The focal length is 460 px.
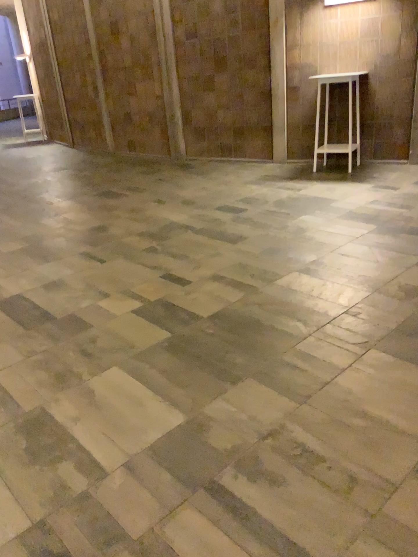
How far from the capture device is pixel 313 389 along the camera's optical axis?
2.11 metres

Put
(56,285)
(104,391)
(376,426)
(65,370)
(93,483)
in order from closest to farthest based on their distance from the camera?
(93,483)
(376,426)
(104,391)
(65,370)
(56,285)

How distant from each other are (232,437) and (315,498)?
0.41 metres

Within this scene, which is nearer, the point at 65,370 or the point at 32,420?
the point at 32,420

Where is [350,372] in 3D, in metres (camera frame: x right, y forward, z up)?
(0.68, 2.21, -0.48)

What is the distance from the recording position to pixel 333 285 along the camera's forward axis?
307cm

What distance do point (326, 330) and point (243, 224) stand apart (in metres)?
2.09

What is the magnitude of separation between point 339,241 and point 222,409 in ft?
7.31

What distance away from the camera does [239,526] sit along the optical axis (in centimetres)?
150

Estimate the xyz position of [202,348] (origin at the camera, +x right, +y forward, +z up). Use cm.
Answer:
(-3, 252, -41)

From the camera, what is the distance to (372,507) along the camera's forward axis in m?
1.53

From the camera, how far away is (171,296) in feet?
10.3

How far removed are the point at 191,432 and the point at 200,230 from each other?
2691 mm

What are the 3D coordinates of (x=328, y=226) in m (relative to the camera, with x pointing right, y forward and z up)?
(1.10, 4.23, 0.42)

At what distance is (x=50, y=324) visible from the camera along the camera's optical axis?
2.92 metres

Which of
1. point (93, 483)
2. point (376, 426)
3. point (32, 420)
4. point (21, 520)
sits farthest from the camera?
point (32, 420)

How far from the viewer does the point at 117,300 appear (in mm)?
3146

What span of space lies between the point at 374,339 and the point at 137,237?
2.56m

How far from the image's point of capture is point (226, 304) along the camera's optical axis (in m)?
2.95

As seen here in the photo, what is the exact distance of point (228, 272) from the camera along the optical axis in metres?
3.43

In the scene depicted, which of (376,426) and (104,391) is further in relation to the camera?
(104,391)

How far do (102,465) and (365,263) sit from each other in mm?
2342
